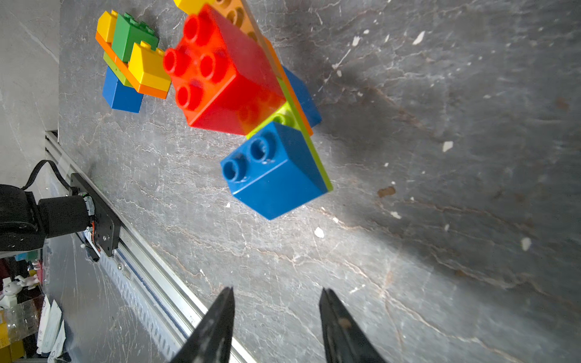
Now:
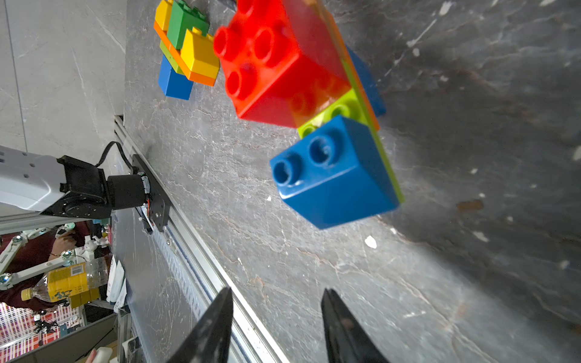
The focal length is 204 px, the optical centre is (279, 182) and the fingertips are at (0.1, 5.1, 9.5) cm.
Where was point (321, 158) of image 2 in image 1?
[259, 155]
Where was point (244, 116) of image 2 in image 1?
[195, 125]
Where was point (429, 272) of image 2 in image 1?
[364, 250]
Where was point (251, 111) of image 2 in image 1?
[201, 120]
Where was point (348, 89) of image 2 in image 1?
[283, 102]
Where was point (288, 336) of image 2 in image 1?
[254, 338]
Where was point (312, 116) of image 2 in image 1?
[257, 124]
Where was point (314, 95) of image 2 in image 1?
[258, 107]
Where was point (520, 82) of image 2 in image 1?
[407, 97]
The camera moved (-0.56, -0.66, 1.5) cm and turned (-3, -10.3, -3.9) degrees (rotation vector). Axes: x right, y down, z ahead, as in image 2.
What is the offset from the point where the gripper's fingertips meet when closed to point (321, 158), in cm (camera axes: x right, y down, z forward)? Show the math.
In image 1: (259, 155)
Lens distortion: small
Corrected for the turn = (259, 155) rotated by (3, 10.3, 3.9) degrees = (298, 144)
Shift in x = 298 − 321 = -23 px
Pixels from centre = 298 − 279 = 19 px
Depth = (focal length × move right − pixels from centre × move ahead) ÷ shift = (204 × (-0.56) − 19 × 1.5) ÷ (-23) = (-114.24 − 28.5) ÷ (-23) = -142.74 ÷ (-23) = 6.2 cm
Right of the camera = (x − centre x) × depth ÷ focal length = (321 − 279) × 6.2 ÷ 204 = 1.3 cm
Down from the camera = (y − centre y) × depth ÷ focal length = (158 − 182) × 6.2 ÷ 204 = -0.7 cm
Offset = (right, down, depth) − fingertips = (1.3, -0.7, 6.2) − (0.1, 5.1, 9.5) = (1.2, -5.8, -3.3) cm
Is that point where the fingertips would close? no
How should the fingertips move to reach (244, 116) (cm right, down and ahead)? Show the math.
In image 1: (195, 125)
Lens distortion: small
Corrected for the turn = (195, 125) rotated by (3, 10.3, 3.9) degrees = (239, 112)
Shift in x = 239 − 244 = -5 px, too small to triangulate
Estimated depth ≈ 7.9 cm
Right of the camera ≈ -1.4 cm
Down from the camera ≈ -2.4 cm
Offset = (right, down, depth) − fingertips = (-1.4, -2.4, 7.9) − (0.1, 5.1, 9.5) = (-1.5, -7.5, -1.6) cm
Is that point where the fingertips would close? no
